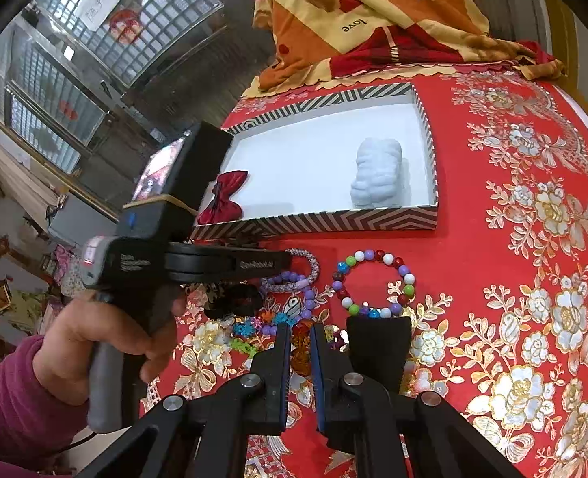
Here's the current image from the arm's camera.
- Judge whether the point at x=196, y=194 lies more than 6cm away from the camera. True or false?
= True.
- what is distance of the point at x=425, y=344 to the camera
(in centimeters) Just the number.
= 16.1
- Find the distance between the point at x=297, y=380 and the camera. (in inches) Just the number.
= 7.5
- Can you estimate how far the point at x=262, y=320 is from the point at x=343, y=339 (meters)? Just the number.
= 0.080
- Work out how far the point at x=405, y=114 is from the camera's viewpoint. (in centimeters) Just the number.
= 29.2
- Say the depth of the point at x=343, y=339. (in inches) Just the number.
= 7.6
